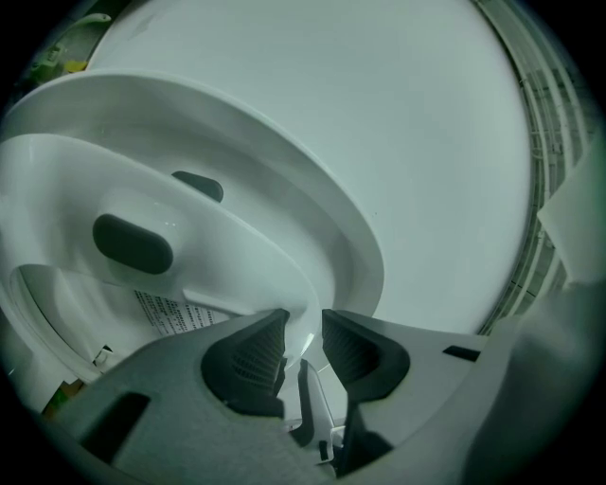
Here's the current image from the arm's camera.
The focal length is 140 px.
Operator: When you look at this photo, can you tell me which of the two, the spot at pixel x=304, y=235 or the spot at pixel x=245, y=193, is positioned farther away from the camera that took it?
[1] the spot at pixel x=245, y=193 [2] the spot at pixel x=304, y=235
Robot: [2]
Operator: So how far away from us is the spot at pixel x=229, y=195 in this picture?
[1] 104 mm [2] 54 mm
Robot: [1]
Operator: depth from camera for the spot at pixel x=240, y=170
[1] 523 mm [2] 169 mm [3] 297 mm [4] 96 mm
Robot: [4]
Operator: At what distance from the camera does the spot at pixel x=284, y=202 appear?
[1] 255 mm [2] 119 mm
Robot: [2]
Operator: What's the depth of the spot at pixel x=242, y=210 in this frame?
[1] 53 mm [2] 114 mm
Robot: [2]
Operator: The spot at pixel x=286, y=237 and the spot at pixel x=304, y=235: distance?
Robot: 17 mm
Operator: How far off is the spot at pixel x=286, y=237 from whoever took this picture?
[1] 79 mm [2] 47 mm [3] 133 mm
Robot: [3]
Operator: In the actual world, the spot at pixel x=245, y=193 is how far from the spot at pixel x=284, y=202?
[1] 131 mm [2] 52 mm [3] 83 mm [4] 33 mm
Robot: [4]
